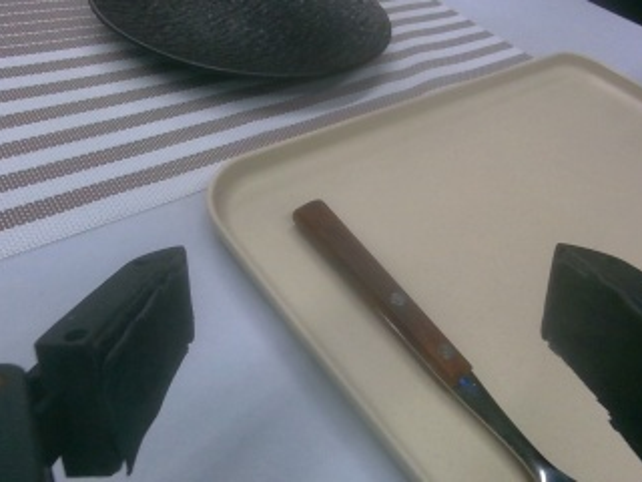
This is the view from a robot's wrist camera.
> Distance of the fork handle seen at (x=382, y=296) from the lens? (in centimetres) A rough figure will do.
about 18 centimetres
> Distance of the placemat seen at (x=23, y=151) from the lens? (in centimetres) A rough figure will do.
about 21 centimetres
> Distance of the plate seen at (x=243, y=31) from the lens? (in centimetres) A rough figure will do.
about 31 centimetres
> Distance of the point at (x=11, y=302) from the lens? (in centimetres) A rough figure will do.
about 16 centimetres
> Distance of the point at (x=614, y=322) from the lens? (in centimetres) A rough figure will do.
about 7 centimetres
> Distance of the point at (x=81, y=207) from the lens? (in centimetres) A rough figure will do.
about 19 centimetres
